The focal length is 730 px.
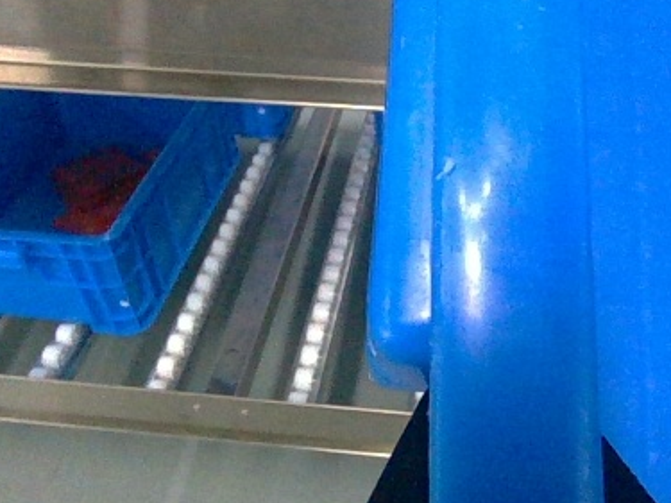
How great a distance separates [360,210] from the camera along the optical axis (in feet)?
3.55

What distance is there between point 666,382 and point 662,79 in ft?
0.33

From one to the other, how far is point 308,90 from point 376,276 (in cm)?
40.1

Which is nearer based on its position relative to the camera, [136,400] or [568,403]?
[568,403]

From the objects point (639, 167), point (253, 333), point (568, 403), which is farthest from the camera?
point (253, 333)

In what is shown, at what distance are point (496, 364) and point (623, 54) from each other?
0.663ft

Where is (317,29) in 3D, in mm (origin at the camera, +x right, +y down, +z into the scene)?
(-10, -132, 434)

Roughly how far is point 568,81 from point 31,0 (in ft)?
1.49

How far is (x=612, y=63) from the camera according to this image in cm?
23.0

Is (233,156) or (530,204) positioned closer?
(530,204)

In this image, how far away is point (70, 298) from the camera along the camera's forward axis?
93.4 cm

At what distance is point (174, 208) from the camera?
3.203 ft

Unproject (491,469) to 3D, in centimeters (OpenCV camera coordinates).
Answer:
(1.4, 1.9, 6.2)

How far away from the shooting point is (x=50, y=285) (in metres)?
0.92

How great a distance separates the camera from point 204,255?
3.500ft

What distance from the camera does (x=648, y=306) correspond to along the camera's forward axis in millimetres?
212

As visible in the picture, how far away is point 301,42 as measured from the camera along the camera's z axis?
0.44 m

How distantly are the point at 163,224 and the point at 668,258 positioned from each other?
807mm

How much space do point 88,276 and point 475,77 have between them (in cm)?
88.3

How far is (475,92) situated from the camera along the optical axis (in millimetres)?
71

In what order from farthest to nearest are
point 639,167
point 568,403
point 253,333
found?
point 253,333, point 639,167, point 568,403

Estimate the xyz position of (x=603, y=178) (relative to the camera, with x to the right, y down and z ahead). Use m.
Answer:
(0.084, -0.023, 0.220)

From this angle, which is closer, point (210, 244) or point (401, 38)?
point (401, 38)
